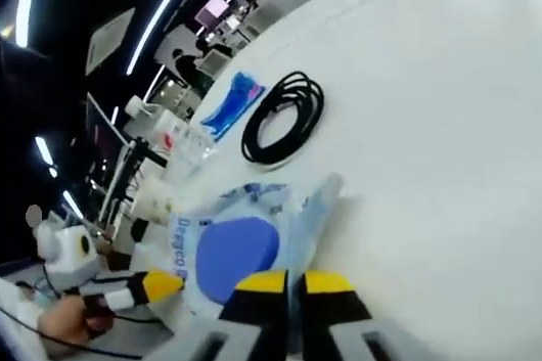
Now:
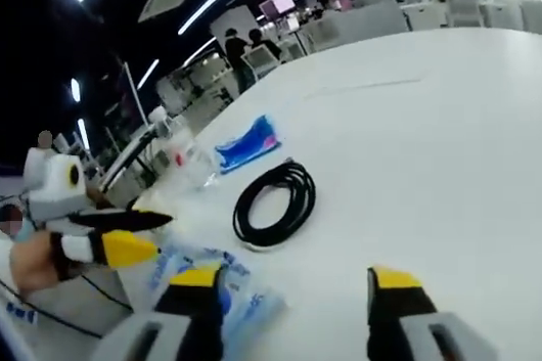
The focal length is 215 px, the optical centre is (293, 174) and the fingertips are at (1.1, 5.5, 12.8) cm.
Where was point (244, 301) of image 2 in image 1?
[294, 214]
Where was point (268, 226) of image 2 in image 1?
[281, 138]
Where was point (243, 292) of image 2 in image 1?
[290, 206]
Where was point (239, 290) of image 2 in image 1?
[283, 208]
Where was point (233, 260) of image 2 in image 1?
[259, 186]
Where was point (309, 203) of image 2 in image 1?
[319, 101]
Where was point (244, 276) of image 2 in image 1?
[282, 190]
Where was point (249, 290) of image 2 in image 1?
[295, 199]
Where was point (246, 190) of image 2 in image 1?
[248, 125]
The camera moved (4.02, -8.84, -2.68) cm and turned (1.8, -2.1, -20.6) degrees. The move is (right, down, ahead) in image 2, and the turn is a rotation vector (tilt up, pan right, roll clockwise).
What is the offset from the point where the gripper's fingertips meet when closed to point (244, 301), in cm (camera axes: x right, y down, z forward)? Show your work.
Same point in image 1: (294, 214)
Lens distortion: too large to triangulate
Estimated depth ~ 16.9 cm
Right of the camera ~ -4.5 cm
Down from the camera ~ 11.6 cm
Offset = (right, down, depth) - fingertips = (-4.5, 11.6, 16.9) - (1.1, 5.5, 12.8) = (-5.6, 6.1, 4.1) cm
Would closing now pinch that exact spot? no
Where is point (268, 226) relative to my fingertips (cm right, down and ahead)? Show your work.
Same point in image 1: (281, 138)
Lens distortion: small
Without the rotation = (281, 138) rotated by (-1.8, 2.1, 20.6) degrees = (301, 144)
Parallax in y = 144 - 226 = -82 px
Pixels from centre = 144 - 174 = -30 px
Depth = (focal length * move down - pixels from centre * move ahead) / parallax = (215 * (-8.84) - (-30) * (-2.68)) / (-82) = (-1900.6 - 80.4) / (-82) = -1981 / (-82) = 24.2 cm
Right of the camera ~ -2.9 cm
Down from the camera ~ 6.0 cm
Offset = (right, down, depth) - fingertips = (-2.9, 6.0, 24.2) - (1.1, 5.5, 12.8) = (-4.0, 0.5, 11.4) cm
Would closing now pinch that exact spot? no
